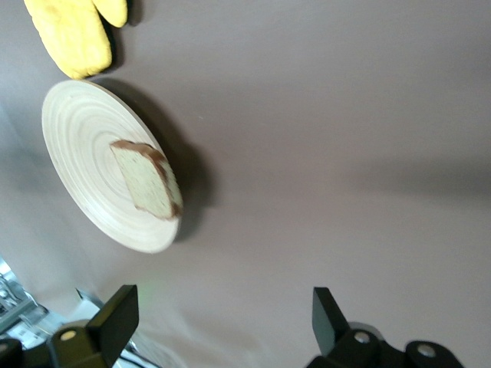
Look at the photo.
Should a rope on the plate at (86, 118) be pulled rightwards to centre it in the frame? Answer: yes
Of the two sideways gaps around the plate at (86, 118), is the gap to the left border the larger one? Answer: no
